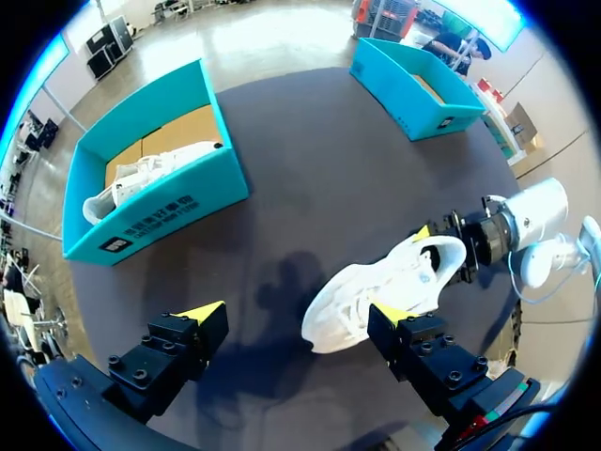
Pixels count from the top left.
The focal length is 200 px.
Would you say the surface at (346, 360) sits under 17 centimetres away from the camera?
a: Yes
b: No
b
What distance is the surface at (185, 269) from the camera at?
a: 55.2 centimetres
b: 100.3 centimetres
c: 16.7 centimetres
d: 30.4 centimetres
d
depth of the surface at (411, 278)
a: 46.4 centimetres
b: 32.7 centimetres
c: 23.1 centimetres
c
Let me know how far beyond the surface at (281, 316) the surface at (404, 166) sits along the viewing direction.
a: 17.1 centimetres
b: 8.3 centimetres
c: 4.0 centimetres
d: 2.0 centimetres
b
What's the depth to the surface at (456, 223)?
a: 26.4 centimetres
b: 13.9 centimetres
a
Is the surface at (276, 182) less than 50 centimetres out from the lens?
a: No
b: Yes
b
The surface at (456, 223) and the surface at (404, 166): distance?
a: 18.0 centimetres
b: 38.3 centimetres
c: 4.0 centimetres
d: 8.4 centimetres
a
